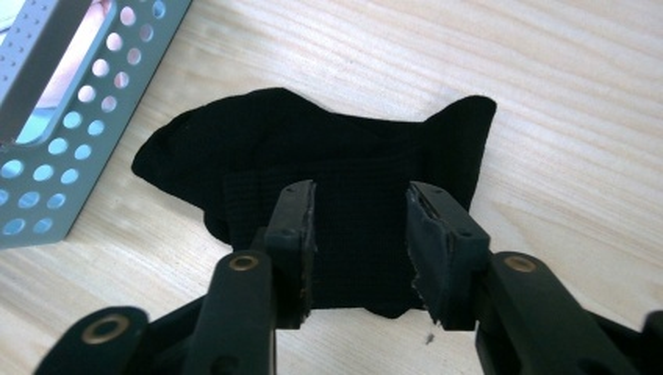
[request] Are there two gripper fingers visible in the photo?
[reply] Yes, two gripper fingers are visible.
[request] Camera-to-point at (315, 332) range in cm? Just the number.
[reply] 18.6
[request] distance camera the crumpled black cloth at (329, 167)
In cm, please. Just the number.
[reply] 18.2
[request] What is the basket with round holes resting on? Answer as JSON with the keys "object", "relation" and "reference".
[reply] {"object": "basket with round holes", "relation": "on", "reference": "light wooden surface"}
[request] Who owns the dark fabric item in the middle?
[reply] Can't tell from the photo.
